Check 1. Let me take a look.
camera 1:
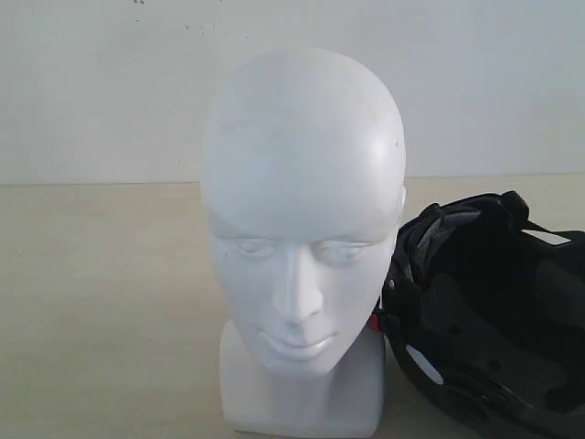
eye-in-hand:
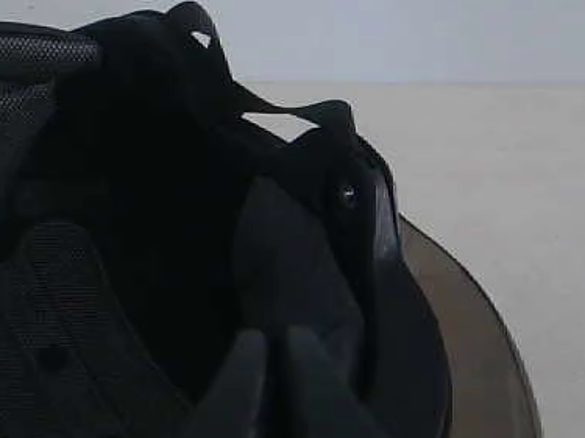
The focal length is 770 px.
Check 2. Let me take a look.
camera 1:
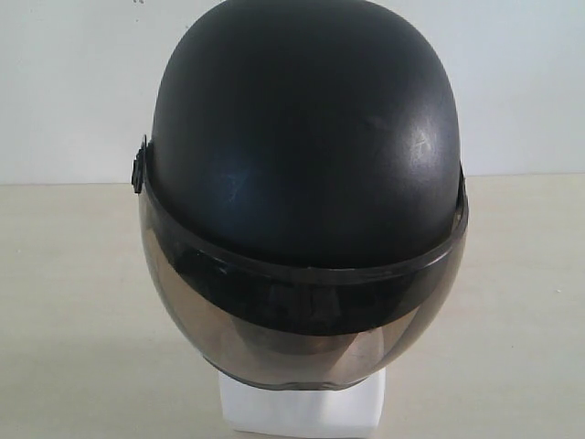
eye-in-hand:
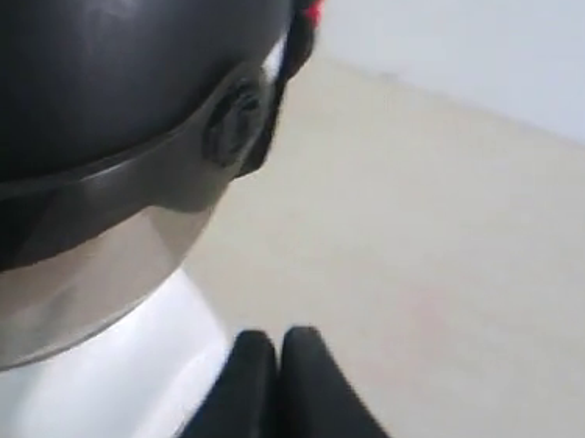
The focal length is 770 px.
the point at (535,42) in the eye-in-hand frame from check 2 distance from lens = 69.4cm
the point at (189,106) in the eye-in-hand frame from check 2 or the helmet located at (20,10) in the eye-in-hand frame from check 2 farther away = the point at (189,106) in the eye-in-hand frame from check 2
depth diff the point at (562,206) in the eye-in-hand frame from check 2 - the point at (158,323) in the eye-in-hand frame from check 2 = 21.7cm
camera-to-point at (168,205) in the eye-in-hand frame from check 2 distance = 28.3cm
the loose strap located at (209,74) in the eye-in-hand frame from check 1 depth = 31.9cm
